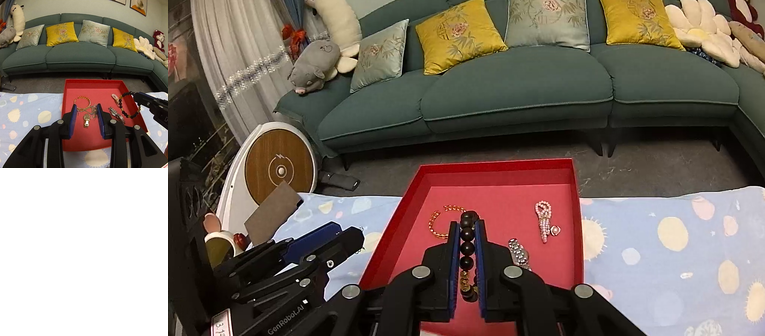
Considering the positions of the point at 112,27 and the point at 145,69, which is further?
the point at 112,27

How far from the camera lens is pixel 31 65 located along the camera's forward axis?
26.10 inches

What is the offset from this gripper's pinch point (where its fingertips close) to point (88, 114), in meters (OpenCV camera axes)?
(0.007, 0.057, 0.108)

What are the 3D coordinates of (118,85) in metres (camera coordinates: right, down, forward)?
(0.150, 0.004, 0.331)

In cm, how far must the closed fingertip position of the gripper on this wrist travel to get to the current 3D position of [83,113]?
12.8

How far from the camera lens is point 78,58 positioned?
70.2 cm

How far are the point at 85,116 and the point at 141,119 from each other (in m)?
0.182

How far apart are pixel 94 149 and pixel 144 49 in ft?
4.926

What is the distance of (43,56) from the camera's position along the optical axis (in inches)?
26.54

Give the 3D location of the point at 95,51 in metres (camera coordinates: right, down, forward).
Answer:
(0.110, -0.326, 0.759)

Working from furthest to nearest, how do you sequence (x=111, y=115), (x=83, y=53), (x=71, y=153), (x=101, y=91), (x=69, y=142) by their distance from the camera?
1. (x=83, y=53)
2. (x=101, y=91)
3. (x=111, y=115)
4. (x=69, y=142)
5. (x=71, y=153)

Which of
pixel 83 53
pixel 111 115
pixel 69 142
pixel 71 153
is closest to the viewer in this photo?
pixel 71 153

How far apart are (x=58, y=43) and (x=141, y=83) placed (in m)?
1.332

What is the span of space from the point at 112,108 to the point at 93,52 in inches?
24.92

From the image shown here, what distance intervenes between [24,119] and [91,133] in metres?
0.223

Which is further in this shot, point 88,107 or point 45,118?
point 88,107

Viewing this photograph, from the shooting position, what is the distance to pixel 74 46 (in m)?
0.806

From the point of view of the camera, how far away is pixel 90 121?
22.6 centimetres

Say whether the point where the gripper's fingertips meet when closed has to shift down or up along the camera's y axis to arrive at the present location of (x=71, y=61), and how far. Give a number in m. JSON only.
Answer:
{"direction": "up", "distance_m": 0.245}

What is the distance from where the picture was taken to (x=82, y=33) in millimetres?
944

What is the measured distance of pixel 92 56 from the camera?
72.0 centimetres

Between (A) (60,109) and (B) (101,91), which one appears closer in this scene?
(A) (60,109)

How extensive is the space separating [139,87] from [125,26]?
1.106m

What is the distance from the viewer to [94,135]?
19.0 cm

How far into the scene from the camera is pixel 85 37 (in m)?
0.949

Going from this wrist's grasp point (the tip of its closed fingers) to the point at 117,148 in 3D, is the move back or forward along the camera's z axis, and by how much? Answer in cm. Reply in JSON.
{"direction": "back", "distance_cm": 8.8}

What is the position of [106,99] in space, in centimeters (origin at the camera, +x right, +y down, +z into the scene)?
(8.5, 5.9, 29.5)
